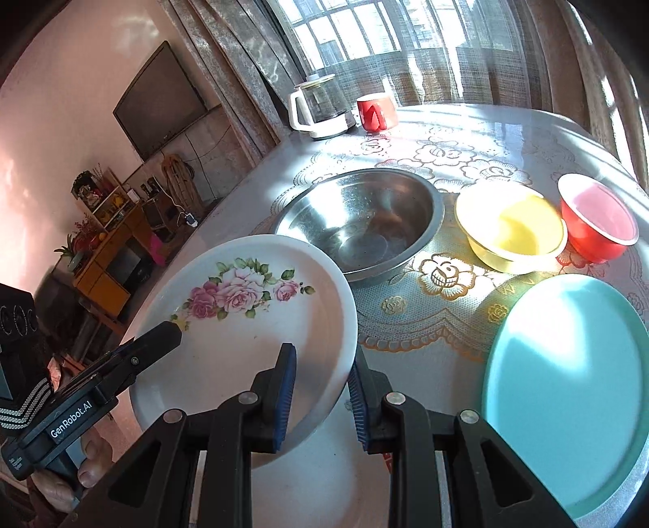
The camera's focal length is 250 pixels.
The wall television at x=162, y=102 is at a depth of 106.0 cm.
The yellow bowl at x=511, y=228 is at a depth of 20.6 cm.
The steel bowl at x=365, y=219 is at a depth of 29.2 cm.
